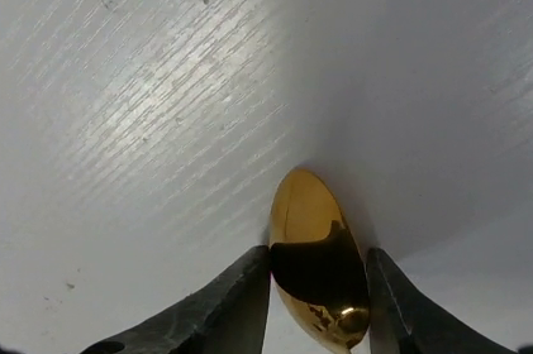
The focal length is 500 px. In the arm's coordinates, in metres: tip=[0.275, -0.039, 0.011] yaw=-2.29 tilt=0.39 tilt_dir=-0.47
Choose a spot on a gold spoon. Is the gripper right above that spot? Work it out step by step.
Gold spoon: at (315, 257)
Where the gripper would land: (317, 259)
Gap right in the image ≈ 0.000 m
Gap up in the image ≈ 0.007 m
Image right, in the arm's axes = (cos(yaw), sin(yaw)) = (cos(-2.29), sin(-2.29)) = (-0.659, -0.752)
Image up, in the arm's axes = (-sin(yaw), cos(yaw)) = (0.752, -0.659)
Move = gap right * image right + gap up * image up = 0.000 * (-0.659, -0.752) + 0.007 * (0.752, -0.659) = (0.005, -0.005) m
New position = tip + move = (0.275, -0.039) + (0.005, -0.005) = (0.280, -0.044) m
Distance to move = sqrt(0.005^2 + (-0.005)^2) = 0.007 m
Lined up (within 0.02 m)? 0.007 < 0.02, so yes
